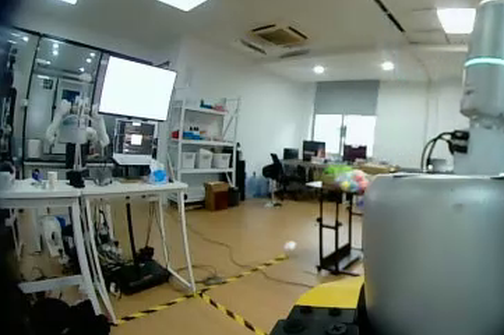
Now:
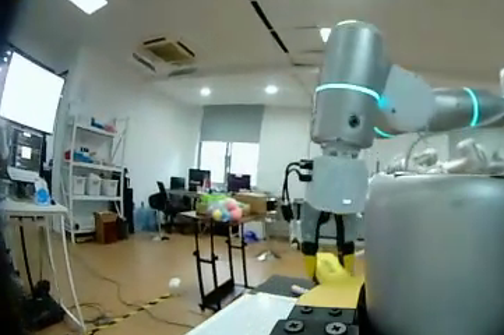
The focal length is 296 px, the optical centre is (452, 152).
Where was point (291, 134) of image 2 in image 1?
[409, 107]
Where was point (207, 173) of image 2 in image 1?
[321, 144]
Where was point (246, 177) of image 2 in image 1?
[362, 148]
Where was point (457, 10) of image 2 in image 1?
out of view
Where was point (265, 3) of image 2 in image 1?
out of view
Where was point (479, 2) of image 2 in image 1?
out of view
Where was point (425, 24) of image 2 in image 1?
out of view
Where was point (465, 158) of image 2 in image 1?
out of view
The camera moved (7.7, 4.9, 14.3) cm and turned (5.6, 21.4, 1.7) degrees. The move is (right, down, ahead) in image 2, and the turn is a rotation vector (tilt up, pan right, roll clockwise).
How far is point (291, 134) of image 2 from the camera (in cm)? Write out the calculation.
In image 1: (409, 107)
Lens distortion: too large to triangulate
Depth ≈ 444.7 cm
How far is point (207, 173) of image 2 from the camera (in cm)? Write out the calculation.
In image 1: (321, 144)
Lens distortion: too large to triangulate
Depth ≈ 393.9 cm
